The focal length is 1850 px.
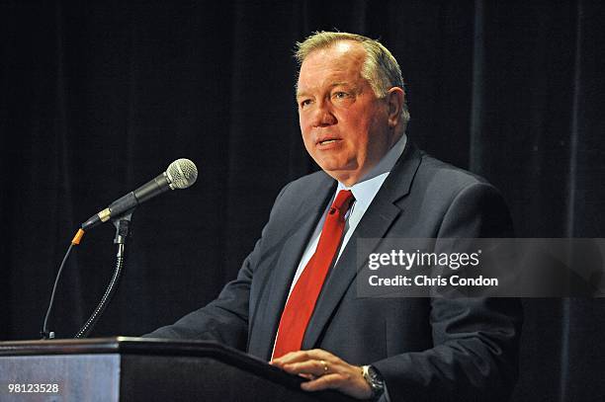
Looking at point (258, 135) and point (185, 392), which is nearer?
point (185, 392)

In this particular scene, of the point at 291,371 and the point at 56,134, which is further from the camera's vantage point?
the point at 56,134

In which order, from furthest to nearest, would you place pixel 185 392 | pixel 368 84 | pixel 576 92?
1. pixel 576 92
2. pixel 368 84
3. pixel 185 392

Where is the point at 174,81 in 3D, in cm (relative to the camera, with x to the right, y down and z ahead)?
(-53, -50, 766)

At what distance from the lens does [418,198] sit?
4.79 meters

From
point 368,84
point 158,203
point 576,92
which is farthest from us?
point 158,203

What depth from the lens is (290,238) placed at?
5.28 metres

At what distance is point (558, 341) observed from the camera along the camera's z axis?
639 cm

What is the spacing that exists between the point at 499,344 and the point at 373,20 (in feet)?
10.4

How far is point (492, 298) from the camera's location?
424 centimetres

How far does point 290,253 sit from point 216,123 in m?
2.52

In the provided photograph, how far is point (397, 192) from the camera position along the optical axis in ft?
16.0

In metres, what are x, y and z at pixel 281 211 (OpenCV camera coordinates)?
(-0.06, 0.03, 5.63)

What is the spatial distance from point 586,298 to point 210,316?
1.62 m

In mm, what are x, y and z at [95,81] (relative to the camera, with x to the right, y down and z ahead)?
(-884, -511, 7883)

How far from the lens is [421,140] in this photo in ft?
22.2

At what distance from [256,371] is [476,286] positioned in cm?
114

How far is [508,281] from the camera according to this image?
4.45 m

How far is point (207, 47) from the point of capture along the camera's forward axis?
7.69 metres

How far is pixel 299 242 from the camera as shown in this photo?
517 centimetres

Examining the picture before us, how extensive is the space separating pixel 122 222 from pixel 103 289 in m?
3.34

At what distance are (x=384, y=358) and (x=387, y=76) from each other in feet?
3.37

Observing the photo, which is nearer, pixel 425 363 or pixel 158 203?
pixel 425 363
